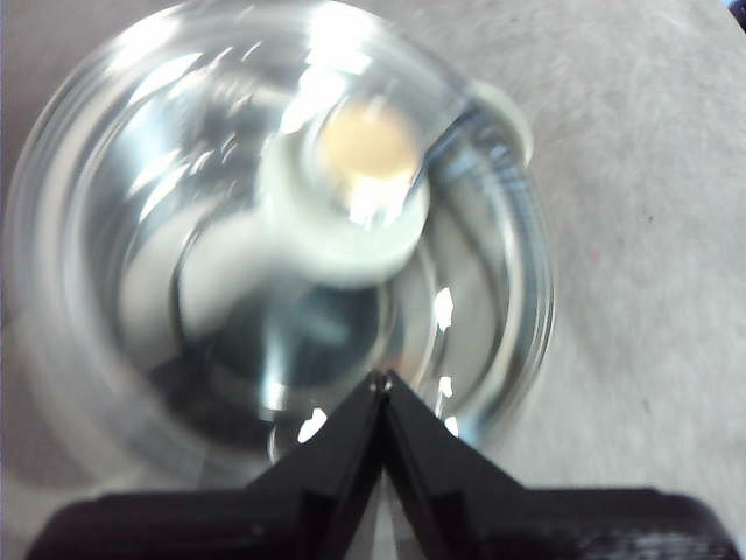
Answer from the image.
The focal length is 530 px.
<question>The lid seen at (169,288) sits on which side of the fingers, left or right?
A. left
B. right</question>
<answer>A</answer>
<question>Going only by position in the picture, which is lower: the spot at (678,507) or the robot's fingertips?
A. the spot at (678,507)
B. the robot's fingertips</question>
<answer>A</answer>
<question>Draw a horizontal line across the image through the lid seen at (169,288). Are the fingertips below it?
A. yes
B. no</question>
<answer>A</answer>
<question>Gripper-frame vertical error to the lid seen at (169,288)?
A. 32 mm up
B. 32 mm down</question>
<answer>B</answer>
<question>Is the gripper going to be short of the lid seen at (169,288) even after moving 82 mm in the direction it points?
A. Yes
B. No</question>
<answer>A</answer>
